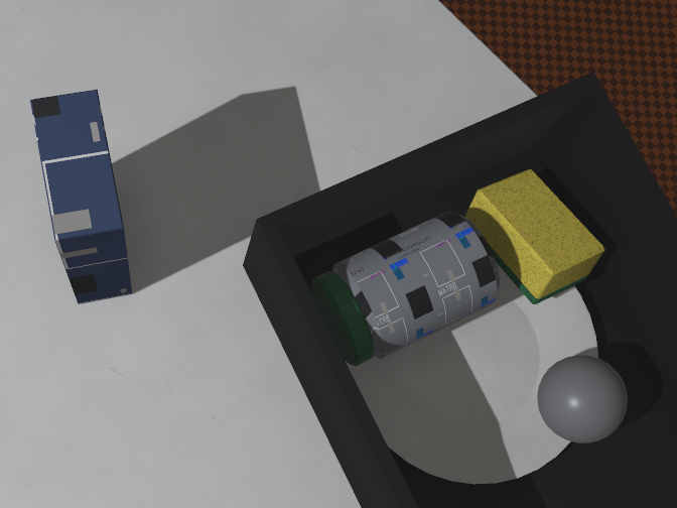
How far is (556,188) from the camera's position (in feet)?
2.718

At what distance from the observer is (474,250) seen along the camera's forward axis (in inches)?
28.02

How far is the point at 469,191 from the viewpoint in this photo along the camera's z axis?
821 millimetres

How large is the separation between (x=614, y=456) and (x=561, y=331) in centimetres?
10.0

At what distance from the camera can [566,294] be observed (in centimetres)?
79.6

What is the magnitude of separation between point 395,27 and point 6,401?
41.7 centimetres

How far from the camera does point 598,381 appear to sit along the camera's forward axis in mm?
720

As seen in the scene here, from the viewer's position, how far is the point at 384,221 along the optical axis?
80.3cm

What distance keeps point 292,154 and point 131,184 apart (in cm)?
12.5

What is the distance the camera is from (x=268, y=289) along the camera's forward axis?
727mm

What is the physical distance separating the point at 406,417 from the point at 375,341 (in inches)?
3.29

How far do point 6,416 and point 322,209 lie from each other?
26.6 cm

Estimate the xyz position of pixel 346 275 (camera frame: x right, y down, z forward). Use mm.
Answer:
(5, 15, 706)

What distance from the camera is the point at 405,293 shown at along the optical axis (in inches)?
27.49

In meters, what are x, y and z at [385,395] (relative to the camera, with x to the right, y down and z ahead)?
(0.034, 0.102, 0.757)

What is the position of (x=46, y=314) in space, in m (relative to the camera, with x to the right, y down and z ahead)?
(-0.209, 0.044, 0.747)

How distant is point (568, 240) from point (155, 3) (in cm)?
36.7

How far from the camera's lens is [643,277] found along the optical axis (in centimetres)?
76.5
